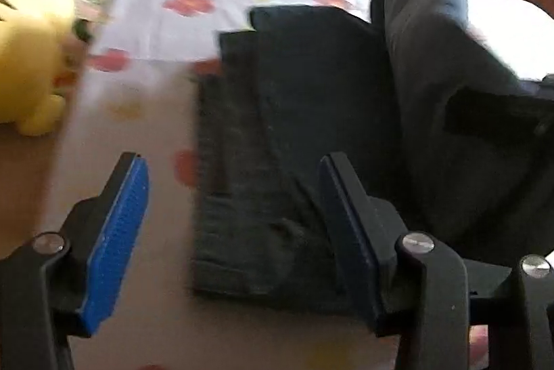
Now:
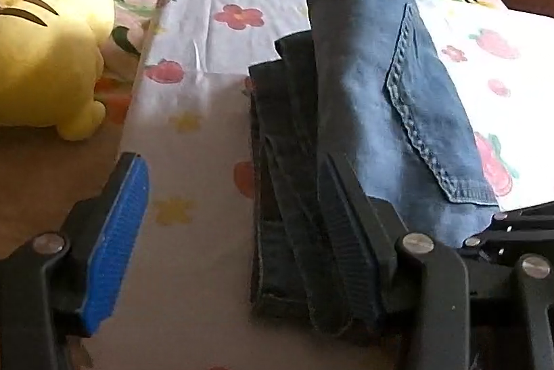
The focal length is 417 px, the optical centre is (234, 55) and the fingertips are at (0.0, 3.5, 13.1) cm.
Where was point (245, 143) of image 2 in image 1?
[190, 130]
